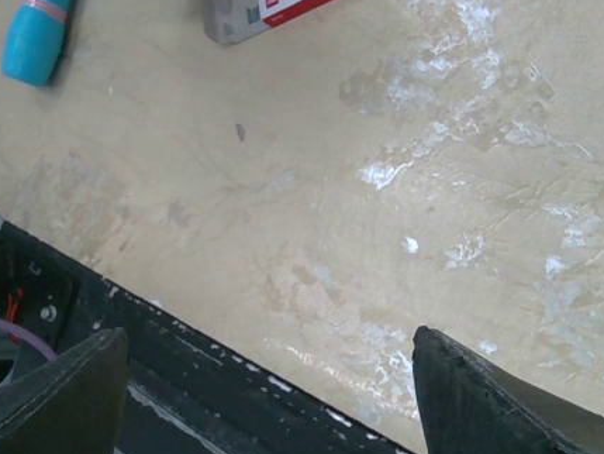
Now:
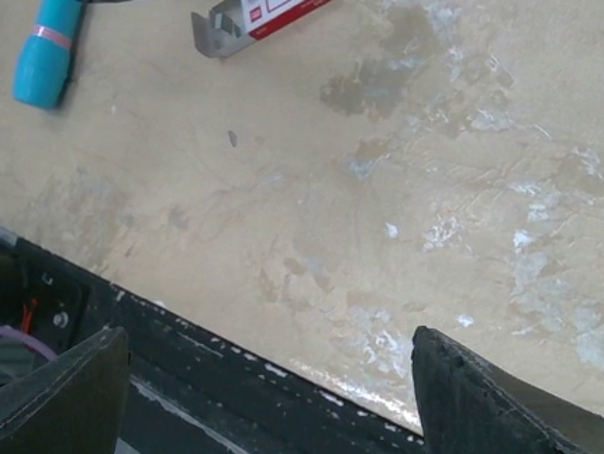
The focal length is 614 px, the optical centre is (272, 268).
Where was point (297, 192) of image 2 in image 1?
[310, 196]
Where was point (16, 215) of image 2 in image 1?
[1, 196]
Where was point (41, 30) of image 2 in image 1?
[34, 0]
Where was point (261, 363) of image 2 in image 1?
[264, 375]
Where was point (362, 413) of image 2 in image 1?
[372, 436]
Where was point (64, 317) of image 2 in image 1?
[52, 311]
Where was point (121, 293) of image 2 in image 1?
[115, 290]
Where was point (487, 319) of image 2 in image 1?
[512, 347]
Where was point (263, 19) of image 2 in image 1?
[280, 5]
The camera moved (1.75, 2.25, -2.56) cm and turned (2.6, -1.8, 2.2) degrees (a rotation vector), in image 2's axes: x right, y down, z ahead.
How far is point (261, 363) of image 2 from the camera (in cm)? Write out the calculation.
Match in image 1: (264, 375)
Lens distortion: small
Corrected for the turn = (264, 375) rotated by (-2.6, 1.8, -2.2) degrees = (288, 404)
Disparity in y = 404 - 363 = 41 px
Pixels from centre = 404 - 268 = 136 px
Depth = (focal length · move down - pixels from centre · move ahead) / disparity = (614 · 2.25 - 136 · (-2.56)) / 41 = (1381.5 - (-348.16)) / 41 = 1729.66 / 41 = 42.2 cm
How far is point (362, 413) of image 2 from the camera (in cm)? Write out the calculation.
Match in image 1: (372, 436)
Lens distortion: small
Corrected for the turn = (372, 436) rotated by (-2.6, 1.8, -2.2) degrees = (400, 463)
Disparity in y = 463 - 413 = 50 px
Pixels from centre = 463 - 268 = 195 px
Depth = (focal length · move down - pixels from centre · move ahead) / disparity = (614 · 2.25 - 195 · (-2.56)) / 50 = (1381.5 - (-499.2)) / 50 = 1880.7 / 50 = 37.6 cm
